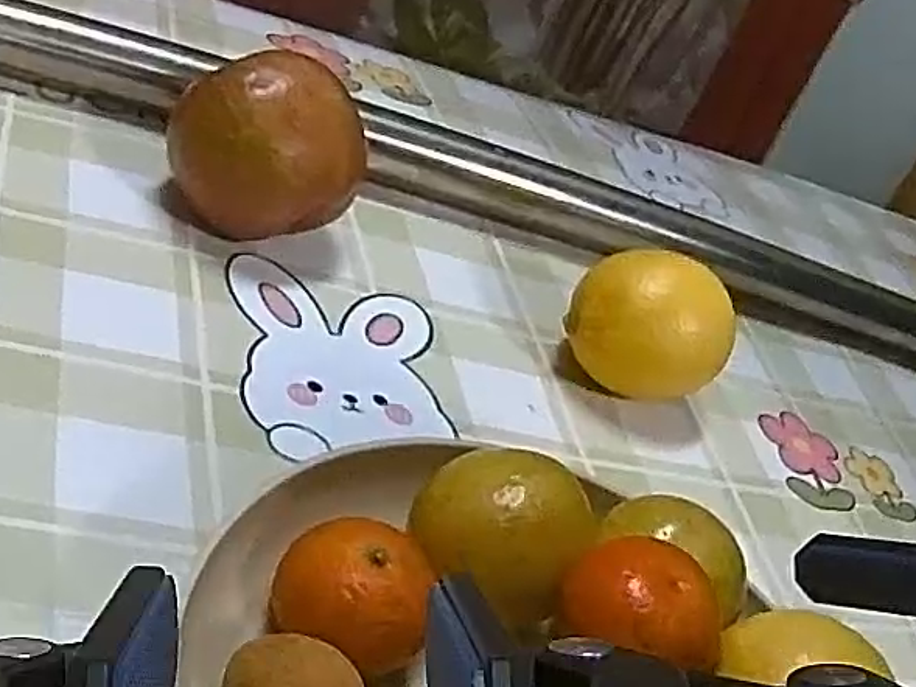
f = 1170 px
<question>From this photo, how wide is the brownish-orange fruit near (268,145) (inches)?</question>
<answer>2.5in</answer>
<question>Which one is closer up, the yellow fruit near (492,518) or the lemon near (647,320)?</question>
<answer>The yellow fruit</answer>
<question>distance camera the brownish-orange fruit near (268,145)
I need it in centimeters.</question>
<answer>36.1cm</answer>
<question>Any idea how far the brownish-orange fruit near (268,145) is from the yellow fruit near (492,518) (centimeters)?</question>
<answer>14.8cm</answer>
